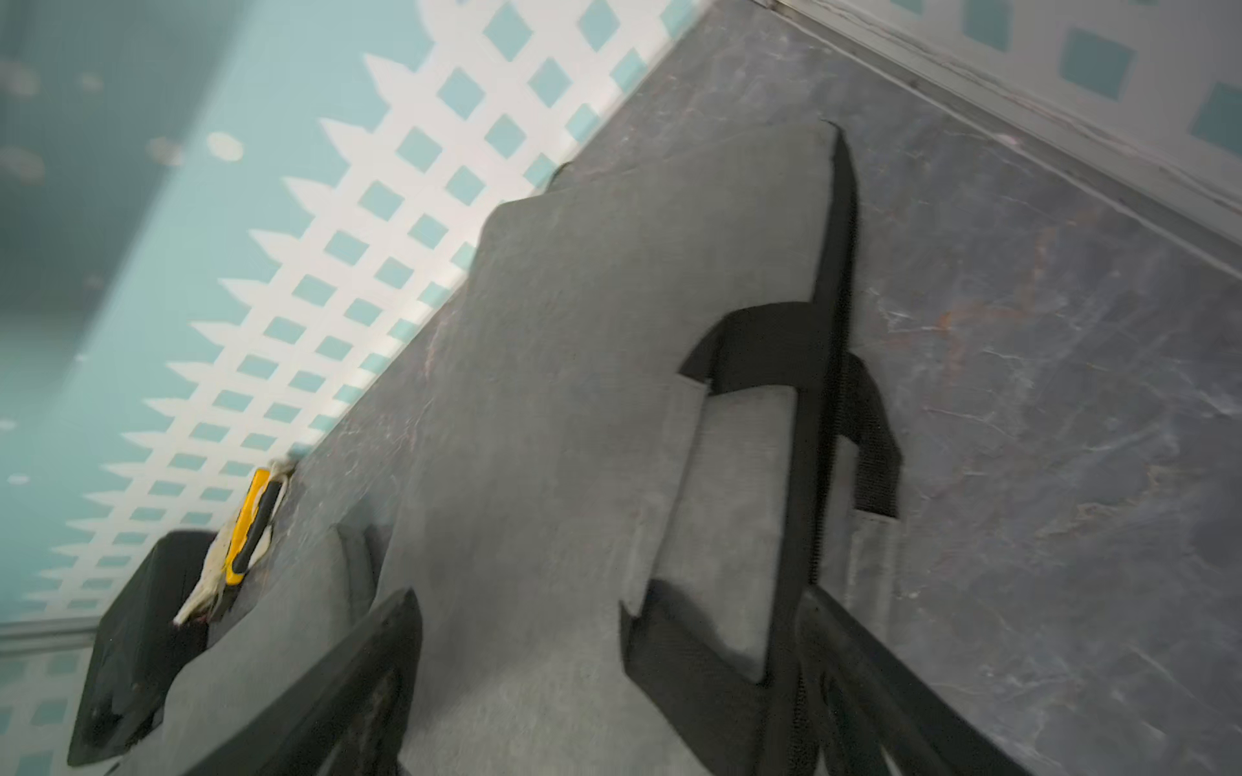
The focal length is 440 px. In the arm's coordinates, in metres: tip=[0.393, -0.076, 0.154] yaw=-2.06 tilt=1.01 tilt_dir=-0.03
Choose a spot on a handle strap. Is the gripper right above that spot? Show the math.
Handle strap: at (678, 666)
Going straight down, the gripper lands at: (793, 600)
Offset right in the picture ~ -0.046 m
Offset up in the picture ~ -0.027 m
Picture right, in the arm's axes = (cos(yaw), sin(yaw)) = (cos(-2.06), sin(-2.06)) = (-0.470, -0.883)
Picture up, in the arm's axes = (-sin(yaw), cos(yaw)) = (0.883, -0.470)
Move = offset right * picture right + offset up * picture up = -0.046 * (-0.470, -0.883) + (-0.027) * (0.883, -0.470) = (-0.002, 0.053) m
New position = tip + move = (0.393, -0.076) + (-0.002, 0.053) = (0.391, -0.023) m
Distance to move = sqrt((-0.002)**2 + 0.053**2) = 0.053 m
Lined up (within 0.02 m)? 0.053 >= 0.02, so no
